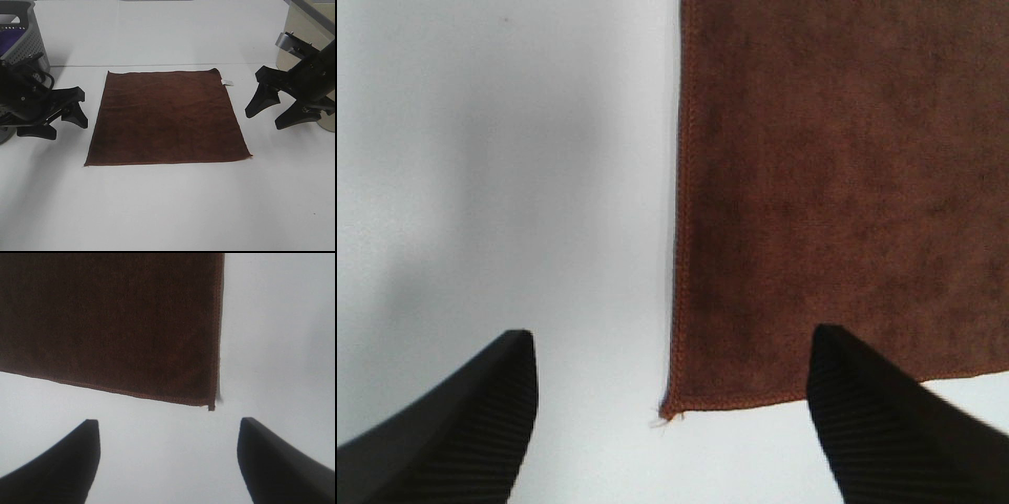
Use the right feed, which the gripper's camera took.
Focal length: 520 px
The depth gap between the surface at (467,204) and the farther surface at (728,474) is 4 cm.
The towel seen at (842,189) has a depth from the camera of 22 cm.
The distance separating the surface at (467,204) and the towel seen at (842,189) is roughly 14 cm.
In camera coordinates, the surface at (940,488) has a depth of 7 cm.
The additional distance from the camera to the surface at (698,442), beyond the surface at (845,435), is 10 cm.
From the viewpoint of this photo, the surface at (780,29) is 20 cm away.
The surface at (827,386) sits 11 cm from the camera.
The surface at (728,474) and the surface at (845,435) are 12 cm apart.
